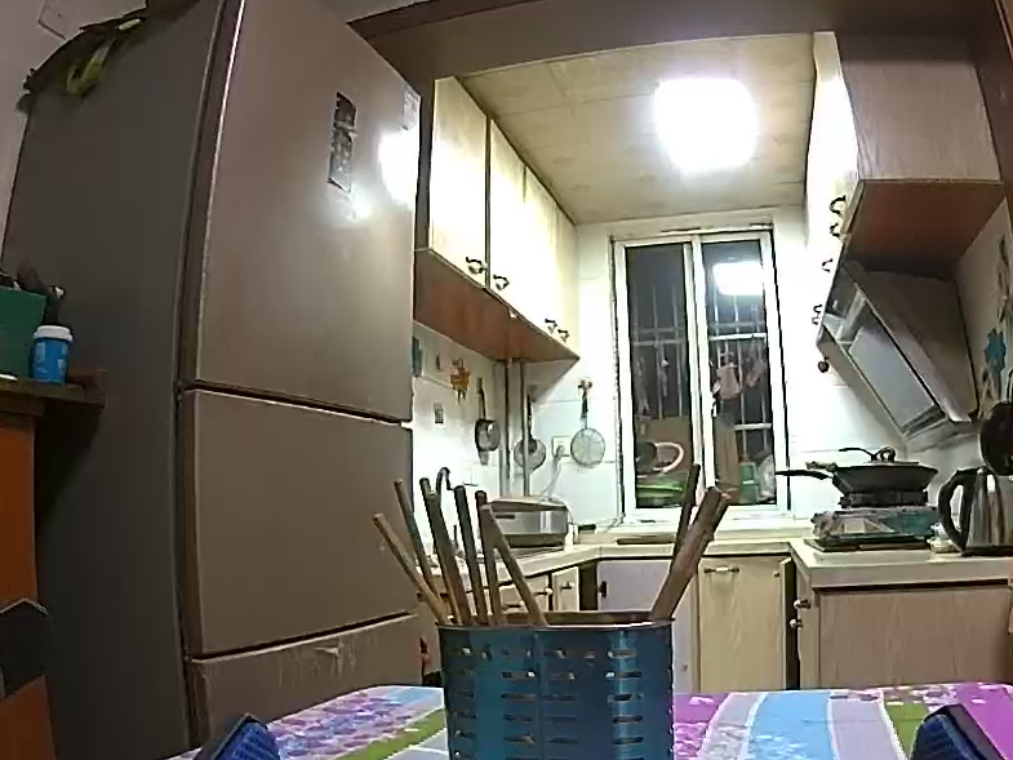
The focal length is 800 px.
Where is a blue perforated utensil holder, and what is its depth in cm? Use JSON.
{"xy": [555, 719], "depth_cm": 46.6}
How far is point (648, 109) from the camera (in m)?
2.624
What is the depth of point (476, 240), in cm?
244.5
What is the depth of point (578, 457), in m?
3.729
